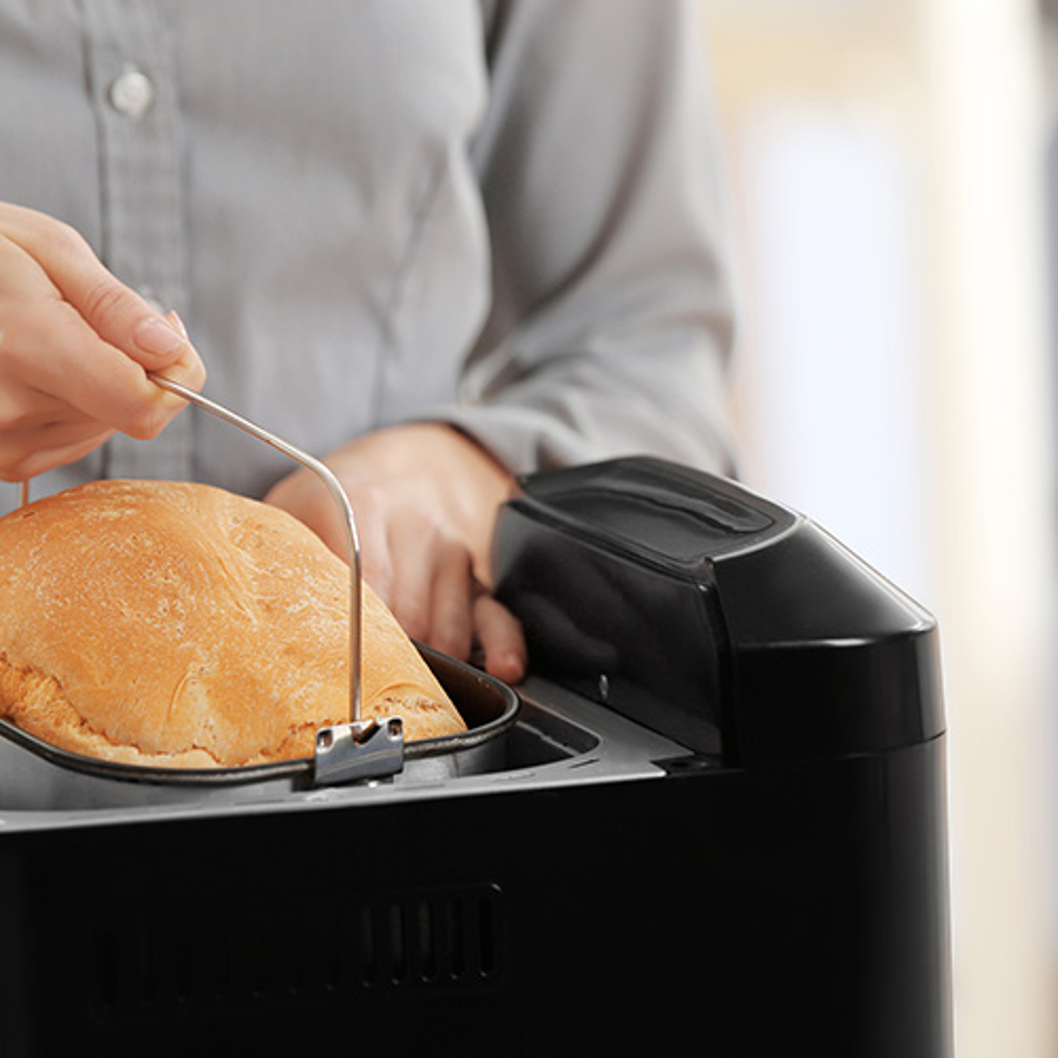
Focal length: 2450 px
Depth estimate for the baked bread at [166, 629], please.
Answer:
29.6 in.
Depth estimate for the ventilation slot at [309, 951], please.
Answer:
27.2 in.
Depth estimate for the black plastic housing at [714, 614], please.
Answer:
29.4 in.
